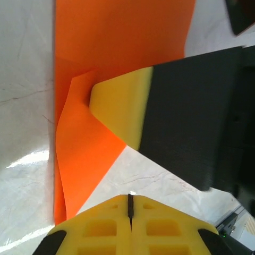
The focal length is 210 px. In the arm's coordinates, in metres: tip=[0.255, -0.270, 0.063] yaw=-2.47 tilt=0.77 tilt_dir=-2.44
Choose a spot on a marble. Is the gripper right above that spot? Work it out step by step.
Marble: at (5, 79)
Spot straight below the gripper: (77, 165)
Gap right in the image ≈ -0.026 m
Gap up in the image ≈ 0.054 m
Image right, in the arm's axes = (cos(yaw), sin(yaw)) = (cos(-2.47), sin(-2.47)) = (-0.783, -0.622)
Image up, in the arm's axes = (-sin(yaw), cos(yaw)) = (0.622, -0.783)
Move = gap right × image right + gap up × image up = -0.026 × (-0.783, -0.622) + 0.054 × (0.622, -0.783) = (0.054, -0.026) m
Target = tip + move = (0.255, -0.270) + (0.054, -0.026) = (0.309, -0.296) m
Distance to move = √(0.054² + (-0.026)²) = 0.060 m
Lined up (within 0.02 m)? 0.060 ≥ 0.02, so no
